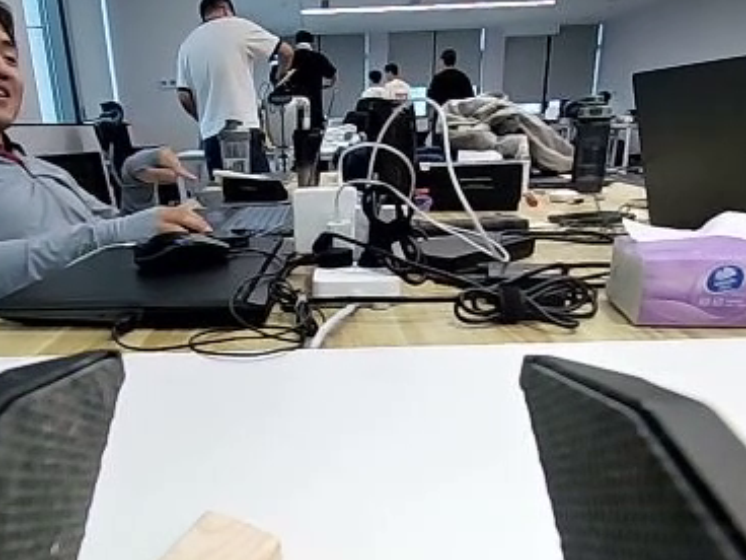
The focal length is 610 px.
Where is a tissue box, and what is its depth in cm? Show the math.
Pixel: (702, 281)
Edge pixels: (704, 324), (706, 235)
Apparent span = sqrt((706 - 704)^2 + (324 - 235)^2) = 89 px
Actual span ≈ 7.8 cm
Distance = focal length * actual span / apparent span = 610 * 7.8 / 89 = 53.5 cm
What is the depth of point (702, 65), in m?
0.79
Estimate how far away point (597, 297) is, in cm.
61.7
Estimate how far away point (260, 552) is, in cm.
22.6
